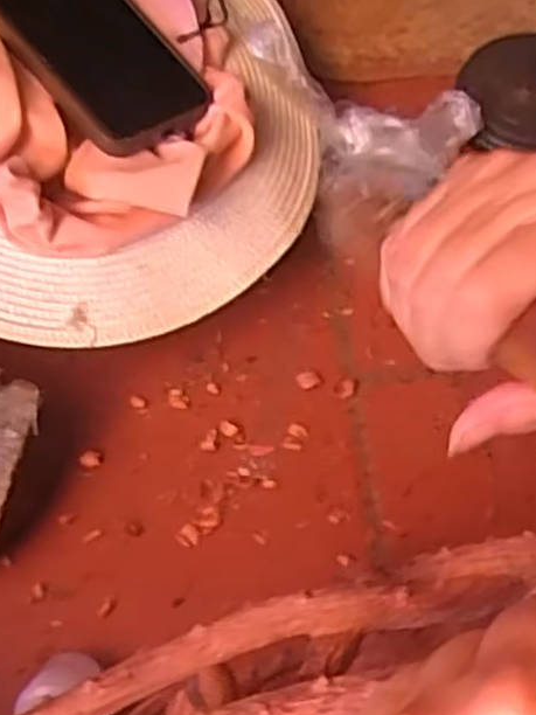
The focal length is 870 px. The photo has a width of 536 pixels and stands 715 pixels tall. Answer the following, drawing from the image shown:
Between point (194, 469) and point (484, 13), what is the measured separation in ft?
1.375

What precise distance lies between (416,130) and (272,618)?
42.6 centimetres

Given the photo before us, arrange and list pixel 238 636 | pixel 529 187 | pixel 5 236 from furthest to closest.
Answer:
pixel 5 236 > pixel 529 187 > pixel 238 636

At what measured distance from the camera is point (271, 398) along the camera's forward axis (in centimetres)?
54.5

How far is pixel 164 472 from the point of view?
1.705ft

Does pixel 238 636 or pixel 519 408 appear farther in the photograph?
pixel 519 408

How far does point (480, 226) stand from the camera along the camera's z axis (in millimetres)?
277

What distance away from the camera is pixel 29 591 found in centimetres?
47.9

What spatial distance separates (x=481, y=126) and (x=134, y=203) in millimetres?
257

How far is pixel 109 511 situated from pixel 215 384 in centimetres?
10.4

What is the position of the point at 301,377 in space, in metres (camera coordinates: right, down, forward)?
(0.021, 0.014, 0.548)

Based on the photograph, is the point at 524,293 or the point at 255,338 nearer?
the point at 524,293

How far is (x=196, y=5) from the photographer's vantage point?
0.560 m

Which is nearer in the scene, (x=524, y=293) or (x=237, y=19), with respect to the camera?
(x=524, y=293)

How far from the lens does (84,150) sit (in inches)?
19.44

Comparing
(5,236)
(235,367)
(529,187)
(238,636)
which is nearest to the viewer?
(238,636)

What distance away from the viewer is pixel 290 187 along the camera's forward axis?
0.541 meters

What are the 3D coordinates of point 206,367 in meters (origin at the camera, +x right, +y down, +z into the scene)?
(-0.039, 0.008, 0.556)

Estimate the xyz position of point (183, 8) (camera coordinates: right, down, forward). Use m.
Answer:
(-0.048, -0.199, 0.546)

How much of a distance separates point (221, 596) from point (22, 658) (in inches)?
4.46

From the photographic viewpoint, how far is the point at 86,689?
9.09 inches

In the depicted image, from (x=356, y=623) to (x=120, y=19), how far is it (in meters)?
0.417

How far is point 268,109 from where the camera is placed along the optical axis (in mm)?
560
